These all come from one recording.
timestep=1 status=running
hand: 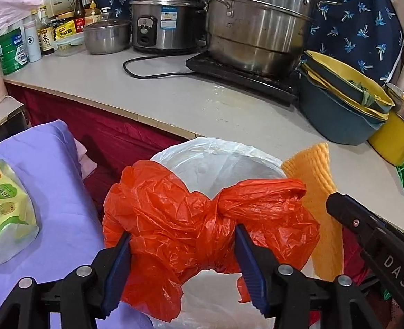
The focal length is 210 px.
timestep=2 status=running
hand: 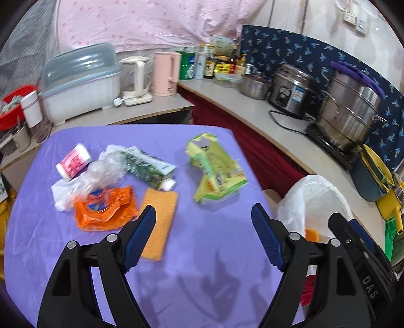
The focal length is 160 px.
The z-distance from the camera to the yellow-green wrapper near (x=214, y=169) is 28.2 centimetres.
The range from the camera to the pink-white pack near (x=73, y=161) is 25.6 centimetres.
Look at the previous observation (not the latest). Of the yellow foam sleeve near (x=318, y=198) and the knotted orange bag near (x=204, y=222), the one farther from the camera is the yellow foam sleeve.
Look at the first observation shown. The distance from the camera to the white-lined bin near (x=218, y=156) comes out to 31.3 centimetres.
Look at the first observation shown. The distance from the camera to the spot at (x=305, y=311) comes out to 5.0 centimetres.
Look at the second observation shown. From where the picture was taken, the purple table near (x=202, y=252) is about 23.5 centimetres away.
